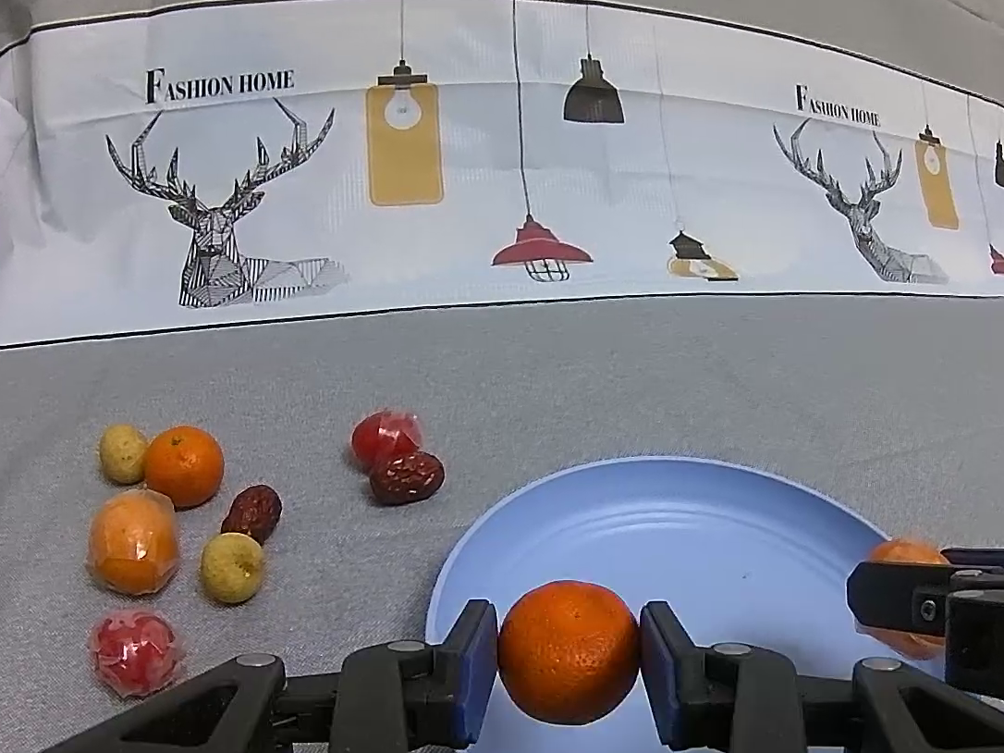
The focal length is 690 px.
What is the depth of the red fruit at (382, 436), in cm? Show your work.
Actual size ~ 3.4 cm
Opposite edges: (352, 450), (418, 421)
Size in pixels = sqrt((418 - 352)**2 + (450 - 421)**2) = 72 px
Depth = focal length * actual size / size in pixels = 690 * 3.4 / 72 = 32.6 cm
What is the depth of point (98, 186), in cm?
42.5
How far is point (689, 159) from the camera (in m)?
0.589
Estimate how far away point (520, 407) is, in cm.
37.1
